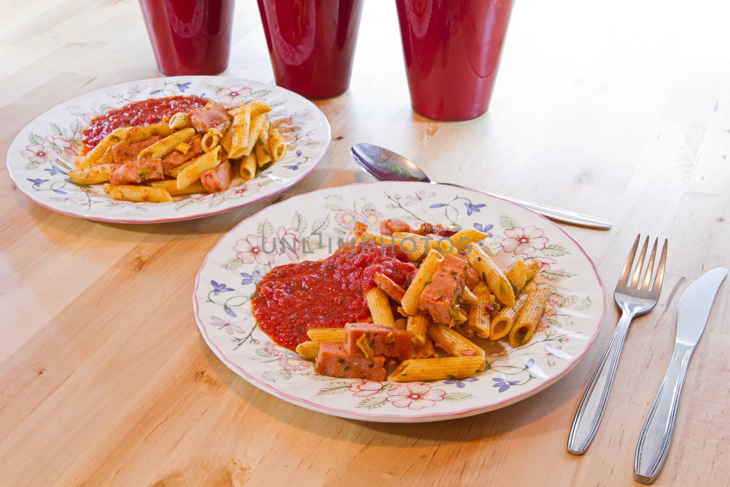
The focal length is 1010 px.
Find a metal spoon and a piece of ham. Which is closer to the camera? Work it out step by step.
Metal spoon: pixel (411, 172), depth: about 78.2 cm
Piece of ham: pixel (348, 363), depth: about 57.3 cm
Comparison: 57.3 < 78.2
Closer: piece of ham
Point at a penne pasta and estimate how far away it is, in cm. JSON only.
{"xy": [436, 369], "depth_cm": 57.4}
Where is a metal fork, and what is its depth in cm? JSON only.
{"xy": [609, 359], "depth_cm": 59.6}
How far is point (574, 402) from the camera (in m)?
0.580
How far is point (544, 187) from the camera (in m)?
0.788
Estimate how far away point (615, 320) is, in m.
0.637
